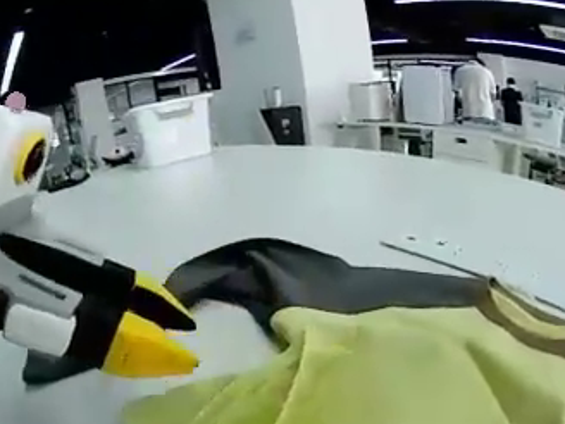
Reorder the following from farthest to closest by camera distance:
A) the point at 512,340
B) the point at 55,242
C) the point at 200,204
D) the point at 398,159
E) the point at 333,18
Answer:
the point at 333,18, the point at 398,159, the point at 200,204, the point at 512,340, the point at 55,242

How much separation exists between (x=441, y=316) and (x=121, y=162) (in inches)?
61.97

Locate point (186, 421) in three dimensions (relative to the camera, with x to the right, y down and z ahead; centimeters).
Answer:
(-4.2, 9.2, 13.8)

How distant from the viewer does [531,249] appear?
0.362m

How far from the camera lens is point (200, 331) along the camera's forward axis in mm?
254

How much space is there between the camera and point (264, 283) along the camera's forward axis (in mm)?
288

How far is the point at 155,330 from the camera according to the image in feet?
0.532

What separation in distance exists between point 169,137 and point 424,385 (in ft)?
3.872

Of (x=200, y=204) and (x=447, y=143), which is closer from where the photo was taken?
(x=200, y=204)

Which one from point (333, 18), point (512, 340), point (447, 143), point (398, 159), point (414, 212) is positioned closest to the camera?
point (512, 340)

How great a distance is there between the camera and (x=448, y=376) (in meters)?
0.124

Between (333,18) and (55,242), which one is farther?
(333,18)

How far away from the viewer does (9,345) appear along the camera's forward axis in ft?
0.815

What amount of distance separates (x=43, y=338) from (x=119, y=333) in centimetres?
3.7

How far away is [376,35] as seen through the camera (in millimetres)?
5808

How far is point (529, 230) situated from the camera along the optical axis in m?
0.421

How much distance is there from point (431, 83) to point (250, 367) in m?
2.285

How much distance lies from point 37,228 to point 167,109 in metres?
1.056

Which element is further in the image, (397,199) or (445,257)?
(397,199)

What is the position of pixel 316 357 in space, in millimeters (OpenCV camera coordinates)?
(16, 62, 147)

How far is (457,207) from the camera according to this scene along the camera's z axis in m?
0.508

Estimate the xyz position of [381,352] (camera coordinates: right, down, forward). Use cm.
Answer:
(4.5, 5.9, 14.6)

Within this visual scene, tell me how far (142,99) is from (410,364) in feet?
22.281
